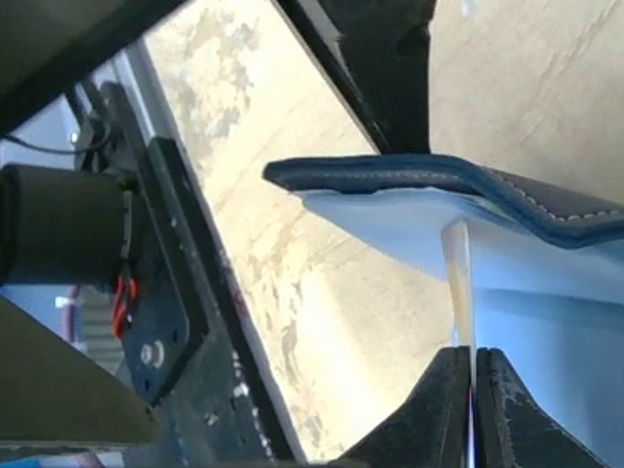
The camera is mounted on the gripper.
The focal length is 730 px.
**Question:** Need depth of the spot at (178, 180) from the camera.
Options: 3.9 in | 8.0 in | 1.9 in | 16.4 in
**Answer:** 16.4 in

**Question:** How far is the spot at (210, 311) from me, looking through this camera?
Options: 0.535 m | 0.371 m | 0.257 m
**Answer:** 0.371 m

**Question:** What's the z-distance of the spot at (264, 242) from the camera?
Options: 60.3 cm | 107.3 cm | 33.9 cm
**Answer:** 33.9 cm

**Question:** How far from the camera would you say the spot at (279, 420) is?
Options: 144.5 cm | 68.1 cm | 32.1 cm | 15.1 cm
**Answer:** 32.1 cm

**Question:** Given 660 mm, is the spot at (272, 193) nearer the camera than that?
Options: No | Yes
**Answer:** Yes

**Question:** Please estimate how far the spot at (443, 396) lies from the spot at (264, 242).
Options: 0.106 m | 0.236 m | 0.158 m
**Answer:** 0.236 m

